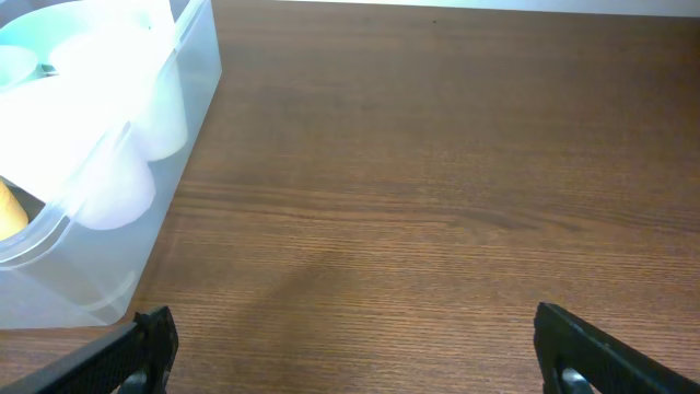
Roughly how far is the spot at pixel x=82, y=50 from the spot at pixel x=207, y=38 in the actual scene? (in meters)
about 0.104m

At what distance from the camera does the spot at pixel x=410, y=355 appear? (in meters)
about 0.206m

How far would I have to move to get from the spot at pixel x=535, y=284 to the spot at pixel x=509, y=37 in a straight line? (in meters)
about 0.380m

